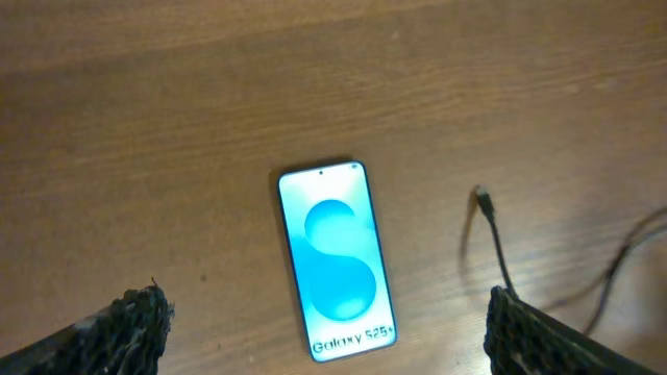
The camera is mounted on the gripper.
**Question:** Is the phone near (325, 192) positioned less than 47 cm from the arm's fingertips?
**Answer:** Yes.

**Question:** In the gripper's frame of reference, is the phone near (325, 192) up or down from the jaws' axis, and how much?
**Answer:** Down 5.5 cm.

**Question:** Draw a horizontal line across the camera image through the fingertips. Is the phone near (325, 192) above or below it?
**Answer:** Above.

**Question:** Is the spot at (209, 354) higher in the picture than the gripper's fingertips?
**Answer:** No.

